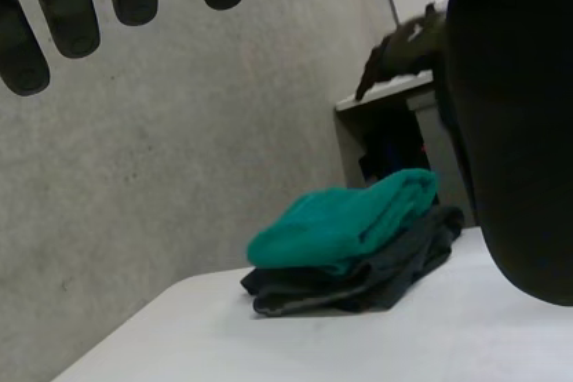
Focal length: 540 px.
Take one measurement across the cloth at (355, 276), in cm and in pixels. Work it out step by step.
Actual size ≈ 24.6 cm
Edges: (257, 311), (451, 243)
Size in pixels = √((451 − 257)² + (311 − 243)²) = 206 px
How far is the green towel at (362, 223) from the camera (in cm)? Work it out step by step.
Actual size ≈ 23.2 cm
Edges: (248, 252), (429, 207)
Size in pixels = √((429 − 248)² + (252 − 207)²) = 187 px
Depth = focal length × actual size / size in pixels = 540 × 23.2 / 187 = 67.0 cm
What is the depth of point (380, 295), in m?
0.585
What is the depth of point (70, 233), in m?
0.833
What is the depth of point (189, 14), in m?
1.204
